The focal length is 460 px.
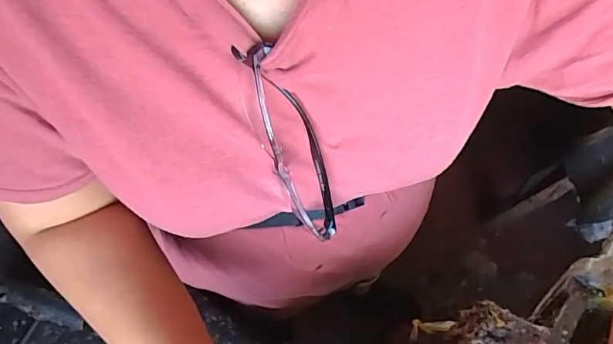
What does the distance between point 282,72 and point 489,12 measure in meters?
0.105

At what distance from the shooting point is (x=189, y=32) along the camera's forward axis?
0.713 ft

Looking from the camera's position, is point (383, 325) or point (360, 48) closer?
point (360, 48)

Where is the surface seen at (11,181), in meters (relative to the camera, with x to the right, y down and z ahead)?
(-0.177, 0.006, 0.274)

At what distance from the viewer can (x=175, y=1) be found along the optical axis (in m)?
0.205

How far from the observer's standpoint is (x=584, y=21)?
0.225 metres

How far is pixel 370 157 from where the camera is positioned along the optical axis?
274 mm

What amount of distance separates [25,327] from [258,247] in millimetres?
267

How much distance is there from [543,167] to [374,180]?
963mm

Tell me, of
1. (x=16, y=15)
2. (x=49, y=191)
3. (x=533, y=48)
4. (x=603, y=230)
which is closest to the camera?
(x=16, y=15)

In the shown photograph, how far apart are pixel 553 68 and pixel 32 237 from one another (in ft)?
1.189

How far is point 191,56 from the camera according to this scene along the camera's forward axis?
227 mm

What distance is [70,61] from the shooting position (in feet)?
0.681

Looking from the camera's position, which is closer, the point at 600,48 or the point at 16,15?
the point at 16,15

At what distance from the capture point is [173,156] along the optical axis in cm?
25.0

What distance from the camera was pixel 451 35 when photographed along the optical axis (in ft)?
0.755

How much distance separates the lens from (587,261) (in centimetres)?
32.5

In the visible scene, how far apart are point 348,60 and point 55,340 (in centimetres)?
41.3

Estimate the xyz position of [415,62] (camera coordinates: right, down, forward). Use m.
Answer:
(0.057, -0.057, 0.240)

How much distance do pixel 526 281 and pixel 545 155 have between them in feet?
1.458

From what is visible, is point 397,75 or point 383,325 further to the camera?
point 383,325

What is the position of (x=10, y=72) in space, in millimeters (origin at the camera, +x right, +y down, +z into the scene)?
(-138, -47, 214)

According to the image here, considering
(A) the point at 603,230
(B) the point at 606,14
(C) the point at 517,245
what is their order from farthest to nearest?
(C) the point at 517,245
(A) the point at 603,230
(B) the point at 606,14
